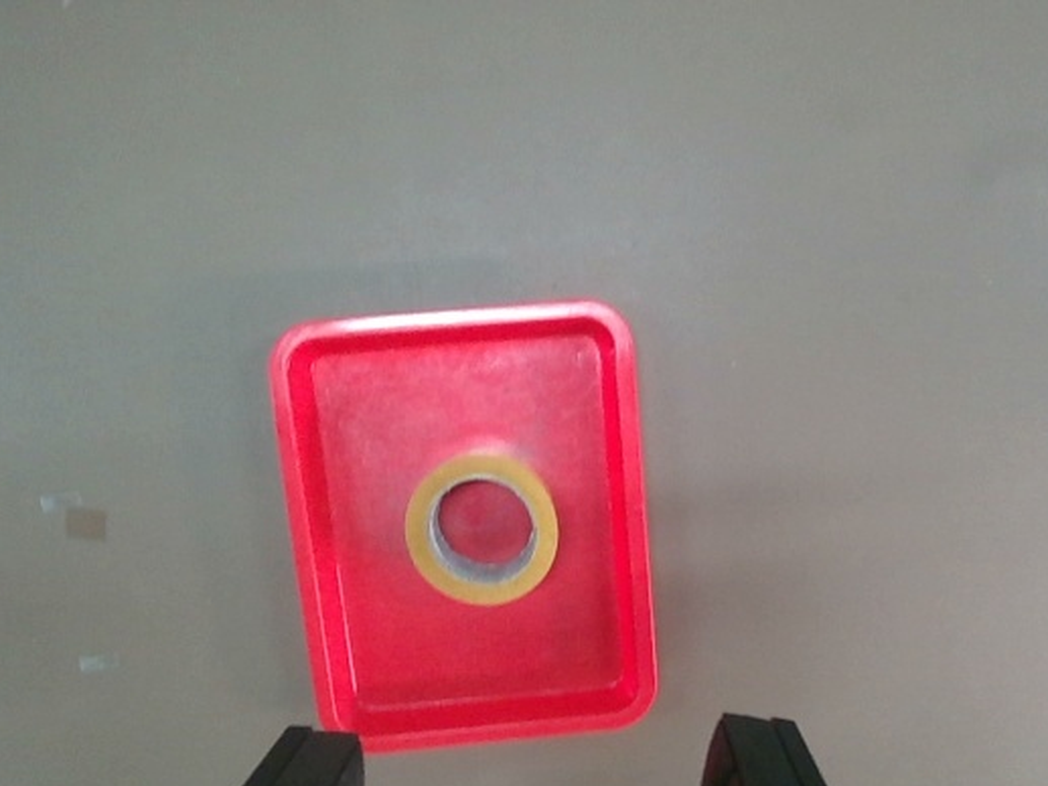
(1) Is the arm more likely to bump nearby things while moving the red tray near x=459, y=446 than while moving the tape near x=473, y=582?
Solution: yes
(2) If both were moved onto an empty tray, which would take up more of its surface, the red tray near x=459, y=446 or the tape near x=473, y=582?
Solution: the red tray
